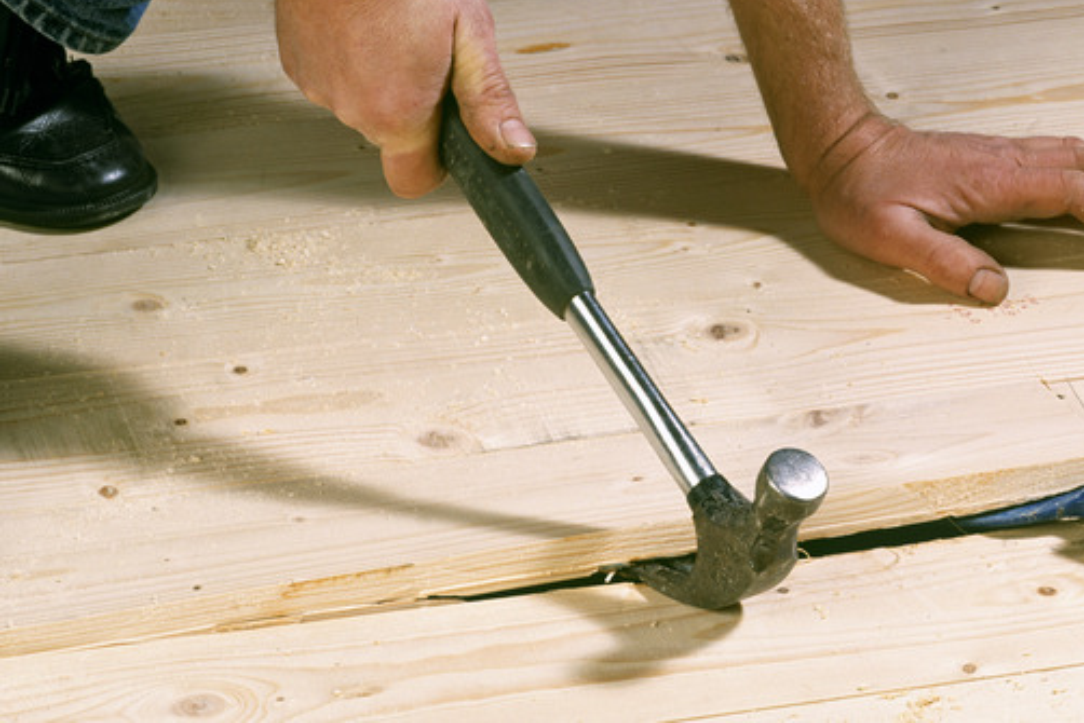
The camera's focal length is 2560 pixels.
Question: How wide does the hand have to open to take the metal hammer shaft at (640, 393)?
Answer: roughly 0.6 inches

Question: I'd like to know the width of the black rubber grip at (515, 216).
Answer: roughly 1.2 inches

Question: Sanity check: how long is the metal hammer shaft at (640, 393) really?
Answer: roughly 4.0 inches

